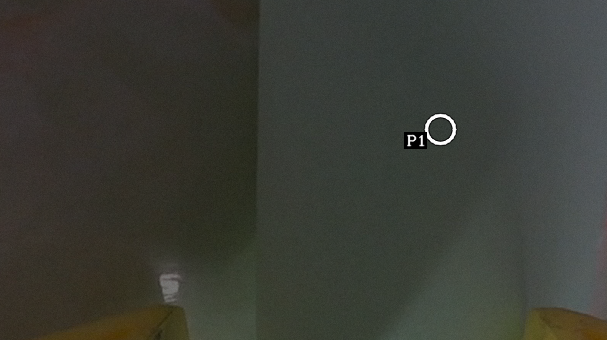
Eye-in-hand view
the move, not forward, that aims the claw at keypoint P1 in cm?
Right 1.2 cm, then up 2.8 cm.

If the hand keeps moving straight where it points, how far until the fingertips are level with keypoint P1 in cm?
0.6 cm.

